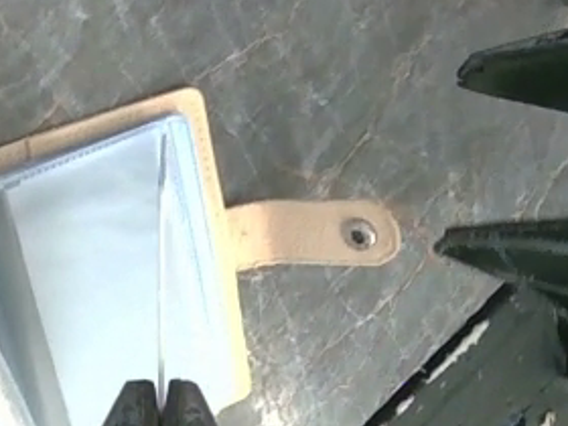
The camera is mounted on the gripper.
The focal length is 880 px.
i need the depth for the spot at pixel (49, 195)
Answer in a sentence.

Its depth is about 22.0 centimetres.

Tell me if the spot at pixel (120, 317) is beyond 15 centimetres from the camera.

yes

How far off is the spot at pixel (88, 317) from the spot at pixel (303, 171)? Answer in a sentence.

I'd say 10.0 centimetres.

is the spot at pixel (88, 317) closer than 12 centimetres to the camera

no

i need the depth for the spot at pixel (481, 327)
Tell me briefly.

Estimated at 39.9 centimetres.

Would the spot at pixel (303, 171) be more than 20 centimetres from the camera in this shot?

yes

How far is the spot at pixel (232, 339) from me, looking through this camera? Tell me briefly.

Roughly 27.8 centimetres from the viewpoint.

